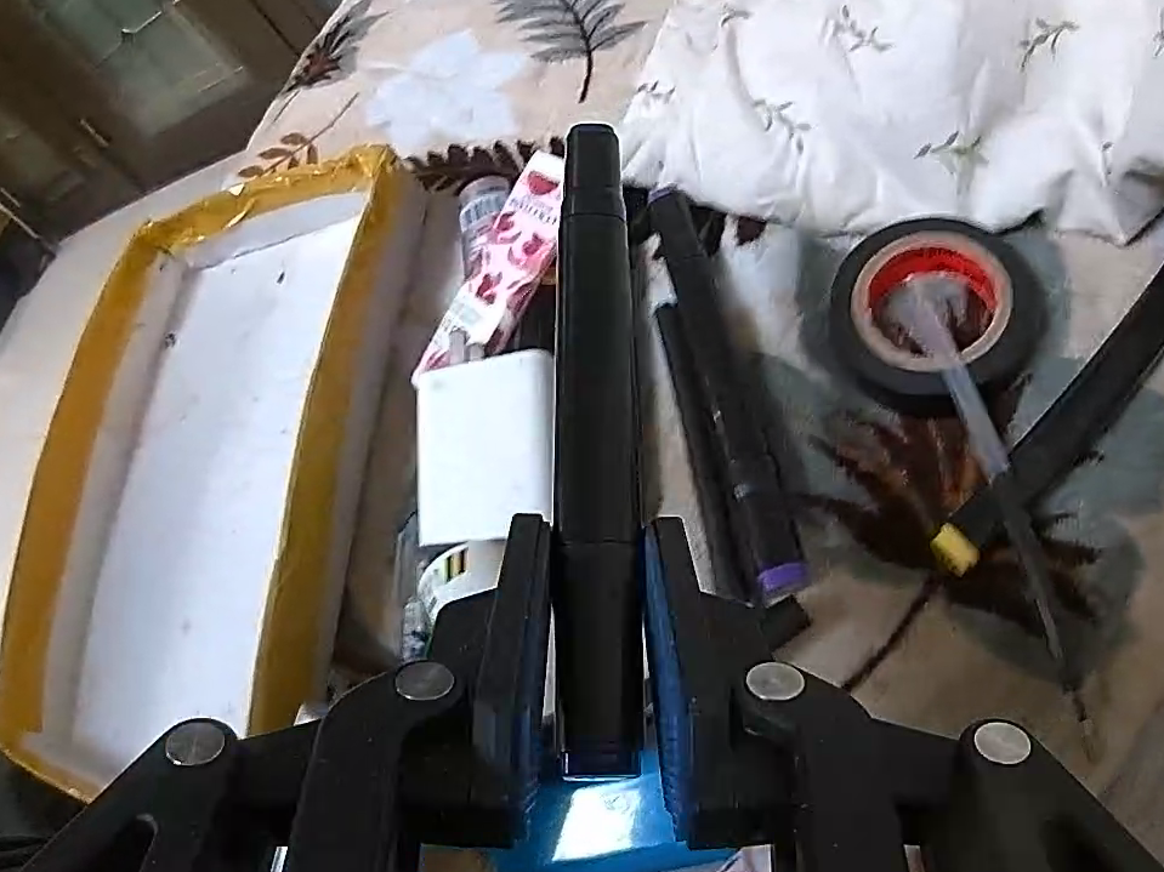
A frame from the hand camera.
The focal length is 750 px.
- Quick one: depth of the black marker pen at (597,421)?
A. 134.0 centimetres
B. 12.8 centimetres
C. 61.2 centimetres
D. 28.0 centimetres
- B.
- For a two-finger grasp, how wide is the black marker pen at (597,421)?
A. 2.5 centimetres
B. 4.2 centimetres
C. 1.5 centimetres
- C.
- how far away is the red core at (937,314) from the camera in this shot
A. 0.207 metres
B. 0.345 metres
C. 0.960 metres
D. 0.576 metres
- A.
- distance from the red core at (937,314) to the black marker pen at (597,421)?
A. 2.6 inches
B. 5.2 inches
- B.
